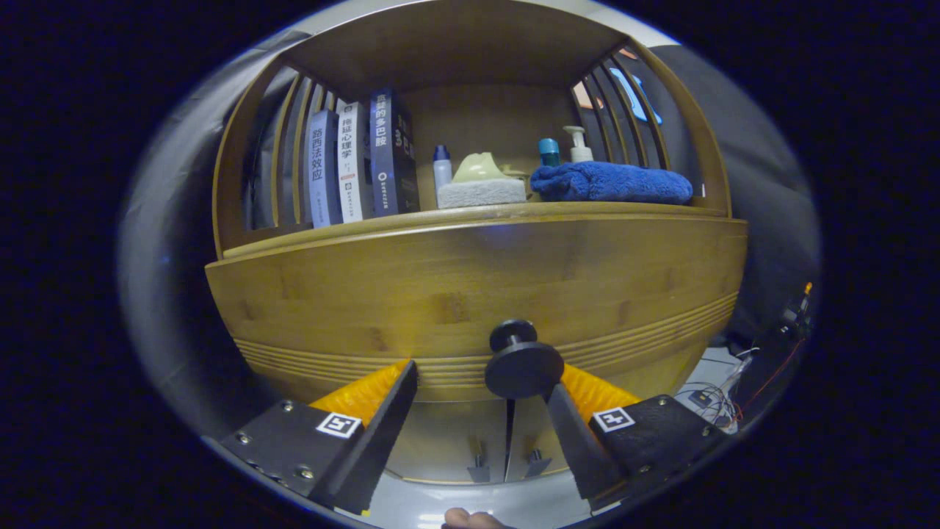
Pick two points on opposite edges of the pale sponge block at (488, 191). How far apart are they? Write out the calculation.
Real size ~ 6.9 cm
Opposite edges: (437, 196), (525, 189)
Size in the image = sqrt((525 - 437)**2 + (196 - 189)**2) = 88 px
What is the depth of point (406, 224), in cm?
13.5
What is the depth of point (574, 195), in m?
0.213
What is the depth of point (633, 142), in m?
0.288
